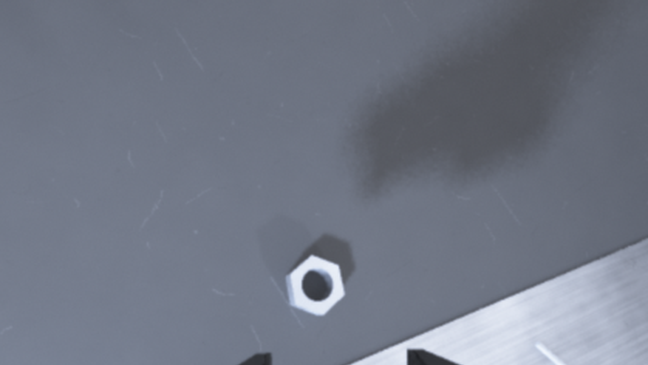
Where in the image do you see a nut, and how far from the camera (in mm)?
(330, 282), 213 mm

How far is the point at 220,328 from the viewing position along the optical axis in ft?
0.655

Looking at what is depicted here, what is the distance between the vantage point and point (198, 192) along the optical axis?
0.712 feet

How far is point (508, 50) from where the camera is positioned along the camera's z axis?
12.16 inches

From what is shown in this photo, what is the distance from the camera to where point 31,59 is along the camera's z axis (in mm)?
214

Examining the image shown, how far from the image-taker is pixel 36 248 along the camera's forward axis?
7.42 inches

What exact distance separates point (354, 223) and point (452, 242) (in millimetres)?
62

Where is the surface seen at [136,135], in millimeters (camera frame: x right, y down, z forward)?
(-100, -25, 217)

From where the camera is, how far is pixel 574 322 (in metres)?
0.253

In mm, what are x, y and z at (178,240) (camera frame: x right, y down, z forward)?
(-74, 30, 207)

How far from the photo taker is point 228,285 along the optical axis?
0.207 meters

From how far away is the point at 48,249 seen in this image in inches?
7.47
